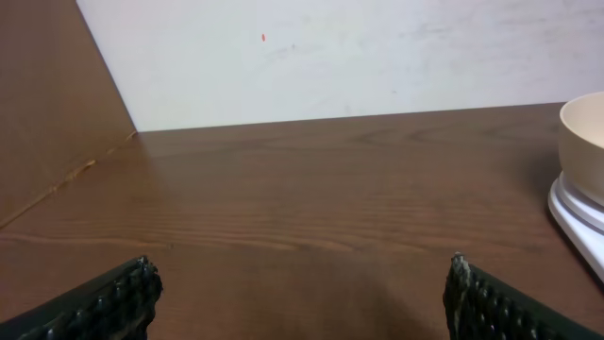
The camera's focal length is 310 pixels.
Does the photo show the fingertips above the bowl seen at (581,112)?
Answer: no
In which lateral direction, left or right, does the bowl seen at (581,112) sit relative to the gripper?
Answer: right
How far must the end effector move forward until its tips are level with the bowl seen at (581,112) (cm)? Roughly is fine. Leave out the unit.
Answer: 24
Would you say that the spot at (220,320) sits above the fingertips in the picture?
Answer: no
